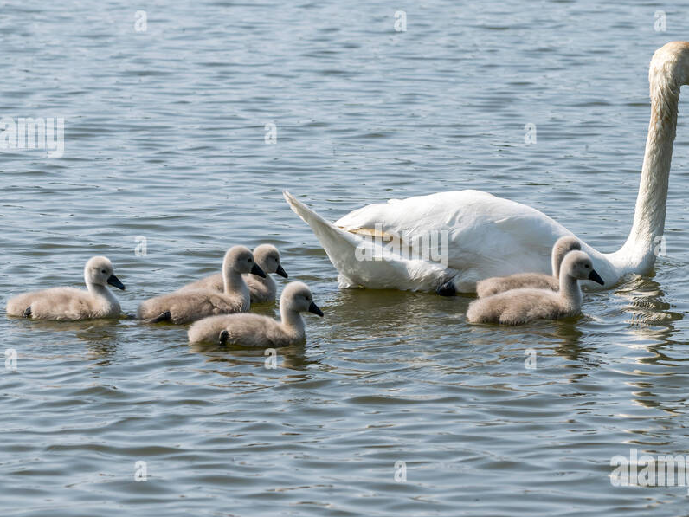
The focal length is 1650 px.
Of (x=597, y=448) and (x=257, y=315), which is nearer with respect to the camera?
(x=597, y=448)

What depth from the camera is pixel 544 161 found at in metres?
16.1

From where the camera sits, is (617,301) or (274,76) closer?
(617,301)

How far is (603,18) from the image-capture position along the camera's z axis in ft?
79.5

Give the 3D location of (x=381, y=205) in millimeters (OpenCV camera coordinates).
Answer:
(262, -375, 11756)

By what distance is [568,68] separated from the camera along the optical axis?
20.9 meters

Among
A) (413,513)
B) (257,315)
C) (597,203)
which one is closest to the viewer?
(413,513)

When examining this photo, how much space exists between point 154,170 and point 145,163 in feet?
1.05

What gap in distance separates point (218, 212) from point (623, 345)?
4548mm

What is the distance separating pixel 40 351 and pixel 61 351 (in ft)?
0.43

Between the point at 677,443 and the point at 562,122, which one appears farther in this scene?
the point at 562,122

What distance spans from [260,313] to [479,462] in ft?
10.7

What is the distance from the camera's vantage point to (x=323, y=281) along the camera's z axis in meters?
12.3

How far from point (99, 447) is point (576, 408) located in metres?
2.71

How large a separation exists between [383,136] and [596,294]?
549 cm

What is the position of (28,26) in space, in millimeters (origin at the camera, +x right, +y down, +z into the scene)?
(-4370, -3214, 23131)

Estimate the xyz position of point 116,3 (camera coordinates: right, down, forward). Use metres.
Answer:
(-3.41, -3.81, 24.95)

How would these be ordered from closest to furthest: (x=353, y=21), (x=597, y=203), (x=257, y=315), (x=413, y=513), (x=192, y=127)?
(x=413, y=513)
(x=257, y=315)
(x=597, y=203)
(x=192, y=127)
(x=353, y=21)

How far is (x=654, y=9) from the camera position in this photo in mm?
25094

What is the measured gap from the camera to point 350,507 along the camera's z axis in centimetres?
795

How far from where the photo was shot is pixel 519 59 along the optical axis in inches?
840

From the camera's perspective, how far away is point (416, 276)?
38.5 feet

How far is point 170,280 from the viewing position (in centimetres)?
1203
